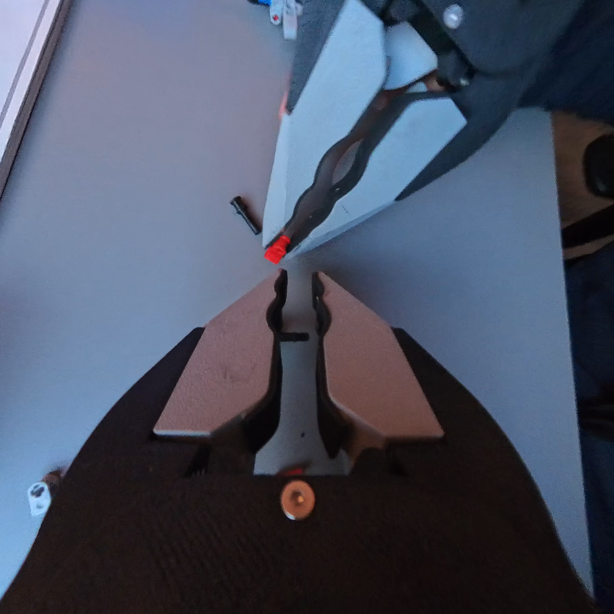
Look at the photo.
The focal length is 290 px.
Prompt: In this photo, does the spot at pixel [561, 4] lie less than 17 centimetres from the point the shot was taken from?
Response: yes

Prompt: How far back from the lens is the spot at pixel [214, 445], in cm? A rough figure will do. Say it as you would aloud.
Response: six centimetres

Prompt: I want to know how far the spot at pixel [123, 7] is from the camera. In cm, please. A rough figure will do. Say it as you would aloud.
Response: seventeen centimetres

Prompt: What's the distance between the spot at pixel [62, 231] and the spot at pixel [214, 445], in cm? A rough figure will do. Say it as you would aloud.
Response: fifteen centimetres

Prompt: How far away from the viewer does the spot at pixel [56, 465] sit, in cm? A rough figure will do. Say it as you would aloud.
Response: thirteen centimetres

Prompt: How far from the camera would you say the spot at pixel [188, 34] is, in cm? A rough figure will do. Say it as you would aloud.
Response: eighteen centimetres

